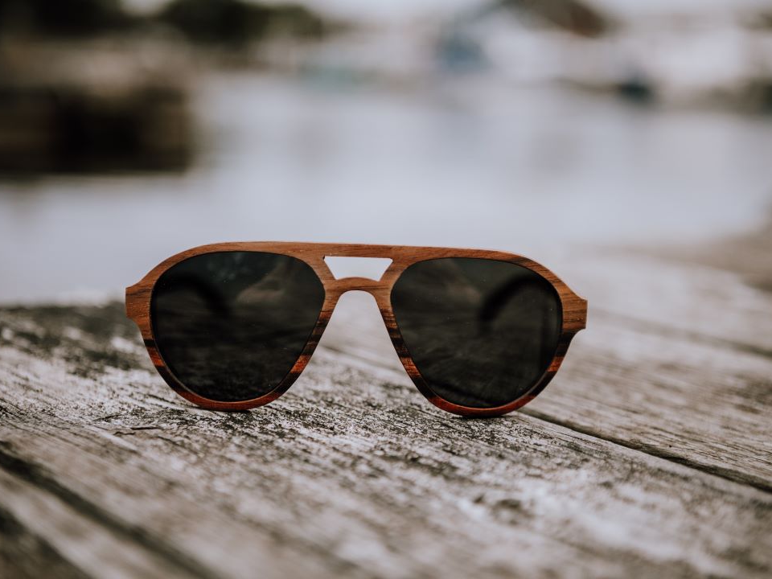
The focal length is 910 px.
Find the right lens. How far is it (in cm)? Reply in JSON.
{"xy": [235, 321], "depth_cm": 29.0}
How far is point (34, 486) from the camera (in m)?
0.22
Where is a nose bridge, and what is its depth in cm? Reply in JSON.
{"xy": [356, 285], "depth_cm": 28.8}
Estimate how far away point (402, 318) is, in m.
0.29
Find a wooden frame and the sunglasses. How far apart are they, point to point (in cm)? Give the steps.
Wooden frame: pixel (334, 293), depth ≈ 28.7 cm
Sunglasses: pixel (297, 294), depth ≈ 28.9 cm
Gap across the image ≈ 1.2 cm
Depth gap = 28.9 - 28.7 = 0.2 cm
Straight-line distance = √(gap across the image² + depth gap²) = √(1.2² + 0.2²) = 1.2 cm
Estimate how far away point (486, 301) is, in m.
0.29
